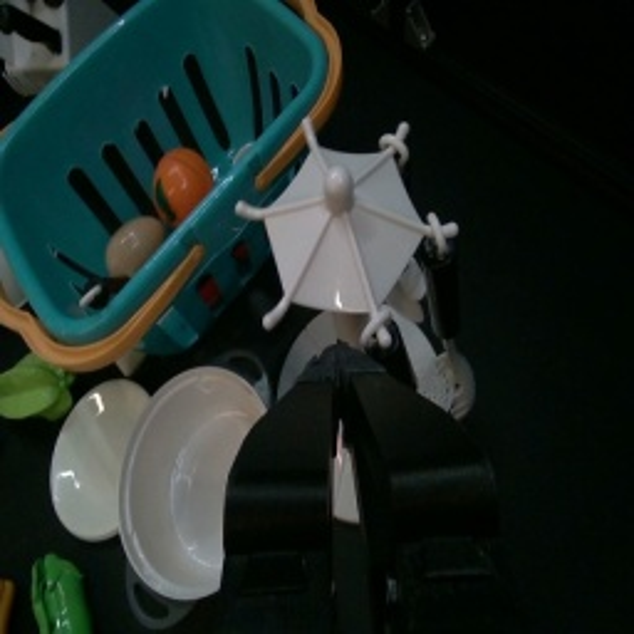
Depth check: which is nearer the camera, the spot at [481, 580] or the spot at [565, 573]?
spot at [481, 580]
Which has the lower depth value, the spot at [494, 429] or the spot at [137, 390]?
spot at [494, 429]
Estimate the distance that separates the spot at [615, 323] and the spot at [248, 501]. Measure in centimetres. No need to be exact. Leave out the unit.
33
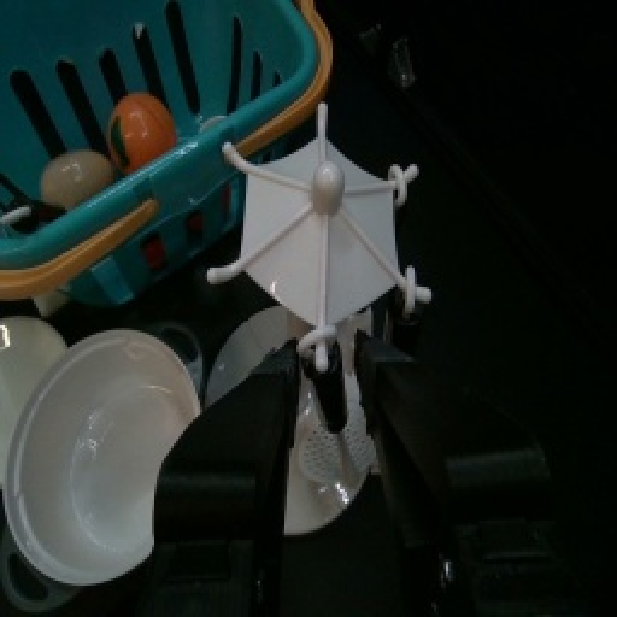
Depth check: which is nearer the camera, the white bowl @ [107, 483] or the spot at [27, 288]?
spot at [27, 288]
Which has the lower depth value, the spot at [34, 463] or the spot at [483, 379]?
spot at [34, 463]
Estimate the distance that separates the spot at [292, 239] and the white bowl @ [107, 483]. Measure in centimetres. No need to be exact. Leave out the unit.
23
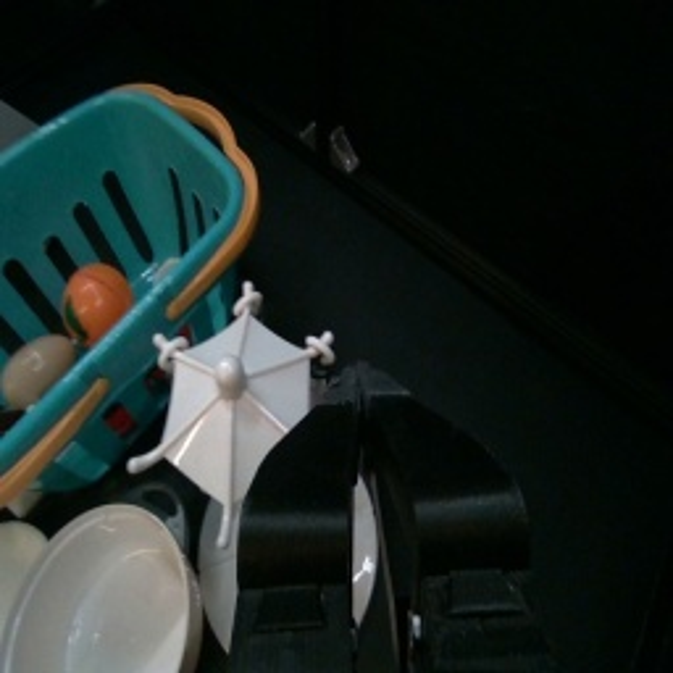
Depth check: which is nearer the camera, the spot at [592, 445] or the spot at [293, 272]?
spot at [592, 445]
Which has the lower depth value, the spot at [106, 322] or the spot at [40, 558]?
spot at [40, 558]
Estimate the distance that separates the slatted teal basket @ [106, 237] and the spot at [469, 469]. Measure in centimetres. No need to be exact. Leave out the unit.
39
